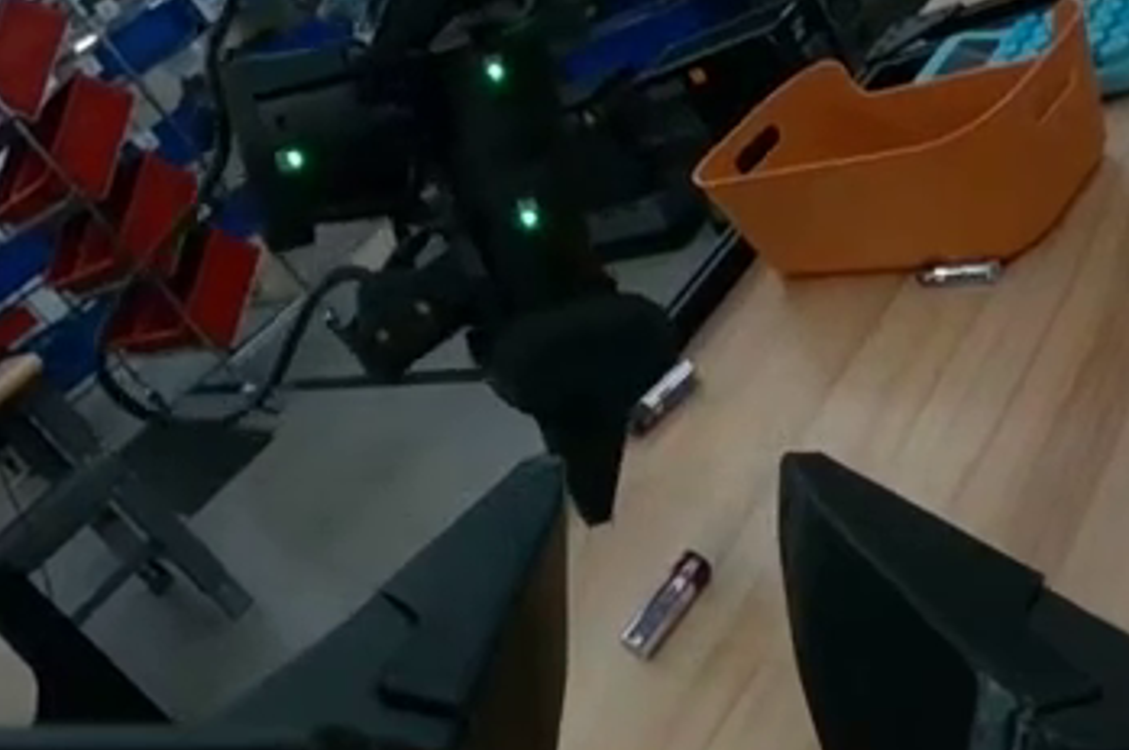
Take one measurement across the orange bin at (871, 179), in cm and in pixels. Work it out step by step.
Real size ≈ 20.0 cm
Opposite edges: (724, 209), (1103, 111)
Apparent size = sqrt((1103 - 724)^2 + (209 - 111)^2) = 391 px
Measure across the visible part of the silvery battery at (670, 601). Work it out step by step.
Real size ≈ 4.8 cm
Opposite edges: (631, 652), (703, 560)
Apparent size = sqrt((703 - 631)^2 + (652 - 560)^2) = 117 px
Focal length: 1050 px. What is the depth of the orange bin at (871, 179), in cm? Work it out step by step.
Depth = focal length * real size / apparent size = 1050 * 20.0 / 391 = 53.7 cm
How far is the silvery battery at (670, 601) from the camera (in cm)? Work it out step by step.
Depth = focal length * real size / apparent size = 1050 * 4.8 / 117 = 43.1 cm
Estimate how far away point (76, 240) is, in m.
3.617
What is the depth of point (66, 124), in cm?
341.8
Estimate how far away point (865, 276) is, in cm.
58.3
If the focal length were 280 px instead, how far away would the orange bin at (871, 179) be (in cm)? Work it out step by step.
Depth = focal length * real size / apparent size = 280 * 20.0 / 391 = 14.3 cm
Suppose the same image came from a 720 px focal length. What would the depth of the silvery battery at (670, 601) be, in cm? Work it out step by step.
Depth = focal length * real size / apparent size = 720 * 4.8 / 117 = 29.5 cm
